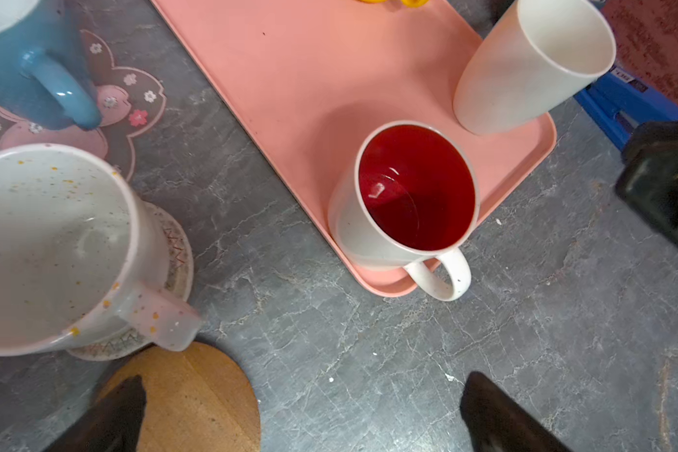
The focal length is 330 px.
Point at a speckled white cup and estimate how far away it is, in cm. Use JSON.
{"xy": [26, 228], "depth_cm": 19.7}
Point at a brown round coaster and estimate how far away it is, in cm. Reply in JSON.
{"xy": [201, 427], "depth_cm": 21.1}
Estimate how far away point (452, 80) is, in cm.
34.6
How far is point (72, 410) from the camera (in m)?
0.212
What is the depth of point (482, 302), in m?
0.281
